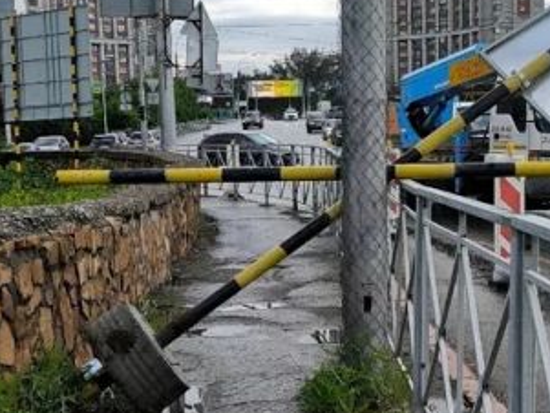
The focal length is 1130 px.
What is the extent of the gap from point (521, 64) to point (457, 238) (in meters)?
1.78

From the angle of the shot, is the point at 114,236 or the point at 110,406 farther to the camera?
the point at 114,236

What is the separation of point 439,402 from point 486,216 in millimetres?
2468

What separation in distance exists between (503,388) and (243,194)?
21.0 meters

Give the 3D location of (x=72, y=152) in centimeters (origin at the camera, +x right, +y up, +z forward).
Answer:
(-273, 72, 1543)

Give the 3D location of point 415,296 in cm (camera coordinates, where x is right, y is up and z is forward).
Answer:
(72, -46, 579)

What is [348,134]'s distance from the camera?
6.24 meters

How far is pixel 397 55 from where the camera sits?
5143cm

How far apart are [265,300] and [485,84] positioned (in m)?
10.3

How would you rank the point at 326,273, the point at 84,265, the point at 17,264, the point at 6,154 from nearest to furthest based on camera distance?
the point at 17,264 → the point at 84,265 → the point at 326,273 → the point at 6,154

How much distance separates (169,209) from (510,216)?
9.12 meters

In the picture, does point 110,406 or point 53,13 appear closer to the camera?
point 110,406

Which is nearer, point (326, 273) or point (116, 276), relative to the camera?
point (116, 276)

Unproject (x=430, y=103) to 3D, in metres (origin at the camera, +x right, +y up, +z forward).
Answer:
(2.85, 1.89, 20.83)

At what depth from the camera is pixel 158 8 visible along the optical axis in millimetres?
20303

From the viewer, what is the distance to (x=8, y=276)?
227 inches

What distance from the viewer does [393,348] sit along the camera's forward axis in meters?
6.99

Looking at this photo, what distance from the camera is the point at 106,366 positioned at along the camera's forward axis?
6.15m

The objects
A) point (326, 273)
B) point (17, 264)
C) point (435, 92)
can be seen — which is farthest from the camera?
point (435, 92)

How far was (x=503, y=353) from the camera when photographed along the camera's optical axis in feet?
26.6

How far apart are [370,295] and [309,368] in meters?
1.23

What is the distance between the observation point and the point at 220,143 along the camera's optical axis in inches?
1525

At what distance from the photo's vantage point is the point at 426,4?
62.4 meters
